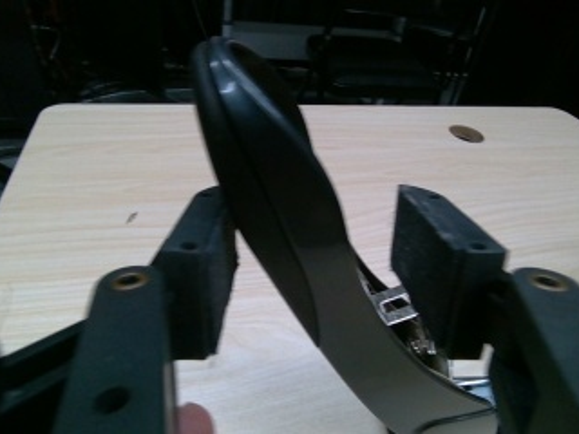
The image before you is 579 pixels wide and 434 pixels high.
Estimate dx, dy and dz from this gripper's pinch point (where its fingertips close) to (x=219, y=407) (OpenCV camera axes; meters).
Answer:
(-0.052, 0.113, 0.124)

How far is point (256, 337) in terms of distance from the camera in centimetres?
27.4

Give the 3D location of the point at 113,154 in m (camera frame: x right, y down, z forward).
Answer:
(-0.186, -0.066, 0.414)

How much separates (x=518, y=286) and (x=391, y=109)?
553 mm

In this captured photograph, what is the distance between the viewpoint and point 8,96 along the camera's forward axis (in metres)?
1.32

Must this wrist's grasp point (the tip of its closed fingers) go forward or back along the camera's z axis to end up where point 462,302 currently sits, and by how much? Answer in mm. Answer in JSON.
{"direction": "back", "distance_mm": 30}

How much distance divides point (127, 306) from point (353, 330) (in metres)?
0.06

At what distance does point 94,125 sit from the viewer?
0.45m

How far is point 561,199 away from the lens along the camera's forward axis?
455 millimetres

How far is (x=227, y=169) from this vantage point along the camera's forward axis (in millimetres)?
77

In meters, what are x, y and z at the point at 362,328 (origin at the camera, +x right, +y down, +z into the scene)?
(0.019, 0.028, 0.100)

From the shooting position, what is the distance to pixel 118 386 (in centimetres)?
5.0

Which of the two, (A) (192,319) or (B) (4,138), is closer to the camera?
(A) (192,319)

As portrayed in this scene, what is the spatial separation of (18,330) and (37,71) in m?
1.39

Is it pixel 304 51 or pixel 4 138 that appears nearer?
pixel 4 138

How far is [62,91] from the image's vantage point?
163.0cm

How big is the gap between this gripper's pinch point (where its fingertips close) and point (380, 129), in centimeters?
45.4

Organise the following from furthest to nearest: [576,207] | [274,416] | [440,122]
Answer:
[440,122], [576,207], [274,416]

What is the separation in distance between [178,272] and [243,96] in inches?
1.37

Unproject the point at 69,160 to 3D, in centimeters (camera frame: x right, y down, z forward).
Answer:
(-22.4, -5.8, 39.8)

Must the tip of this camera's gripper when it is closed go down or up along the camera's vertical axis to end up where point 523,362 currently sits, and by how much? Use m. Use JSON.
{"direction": "down", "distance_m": 0.023}

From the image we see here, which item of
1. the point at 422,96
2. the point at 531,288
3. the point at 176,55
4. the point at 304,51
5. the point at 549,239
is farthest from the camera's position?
the point at 176,55

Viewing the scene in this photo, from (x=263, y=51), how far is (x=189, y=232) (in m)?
1.71

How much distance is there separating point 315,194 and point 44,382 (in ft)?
0.18

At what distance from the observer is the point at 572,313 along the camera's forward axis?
6.3 cm

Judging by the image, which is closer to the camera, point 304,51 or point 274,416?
point 274,416

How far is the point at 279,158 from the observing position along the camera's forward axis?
7.4 cm
